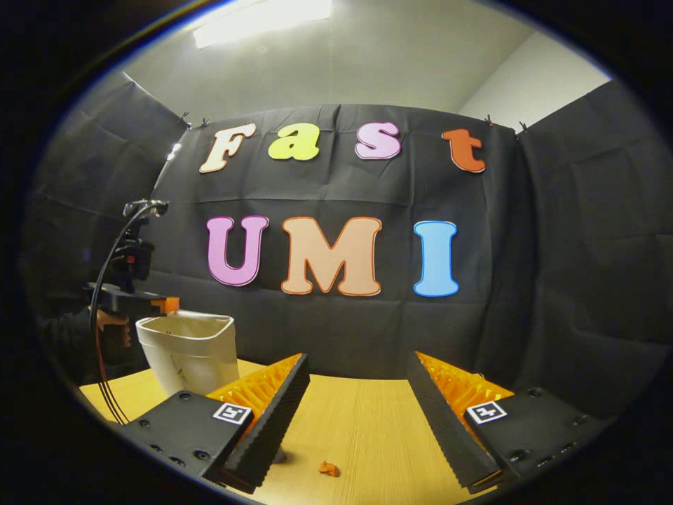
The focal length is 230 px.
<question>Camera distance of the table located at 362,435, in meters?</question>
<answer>0.363 meters</answer>
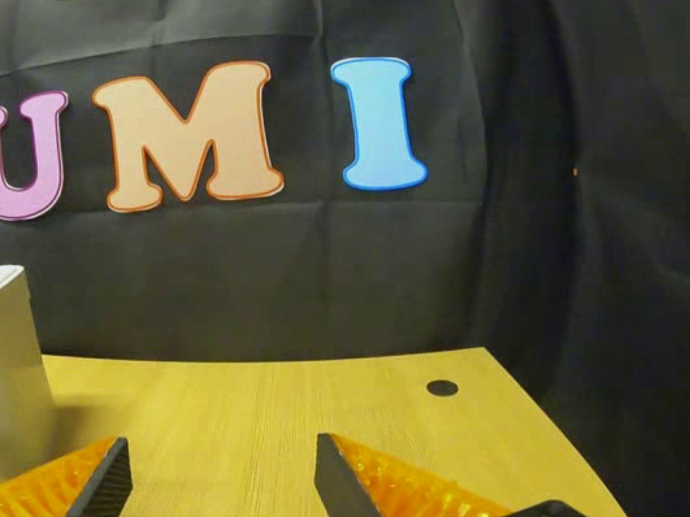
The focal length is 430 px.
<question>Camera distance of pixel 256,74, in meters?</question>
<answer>0.726 meters</answer>
